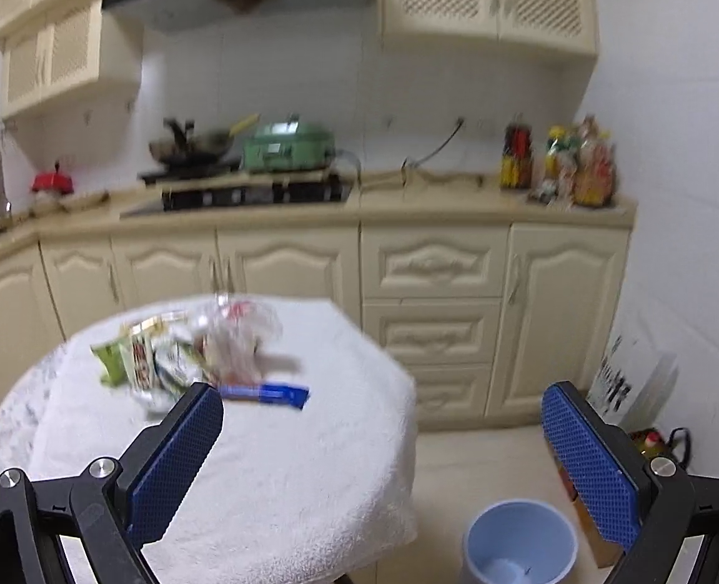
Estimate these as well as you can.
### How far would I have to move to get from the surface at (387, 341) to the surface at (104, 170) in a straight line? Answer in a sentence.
The direct distance between the surface at (387, 341) and the surface at (104, 170) works out to 150 cm.

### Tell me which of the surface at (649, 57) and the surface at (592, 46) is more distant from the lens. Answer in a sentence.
Of the pair the surface at (649, 57) and the surface at (592, 46), the one farther out is the surface at (592, 46).

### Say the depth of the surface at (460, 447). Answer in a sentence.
The distance from the camera to the surface at (460, 447) is 119 cm.

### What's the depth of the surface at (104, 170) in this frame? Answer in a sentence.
In camera coordinates, the surface at (104, 170) has a depth of 146 cm.

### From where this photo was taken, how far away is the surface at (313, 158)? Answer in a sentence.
The range from the camera to the surface at (313, 158) is 103 cm.

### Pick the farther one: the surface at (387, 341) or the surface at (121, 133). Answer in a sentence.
For the surface at (387, 341) versus the surface at (121, 133), the deeper object is the surface at (121, 133).

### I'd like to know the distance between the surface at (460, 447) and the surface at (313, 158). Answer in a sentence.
Taking depth into account, the surface at (460, 447) and the surface at (313, 158) are 102 cm apart.

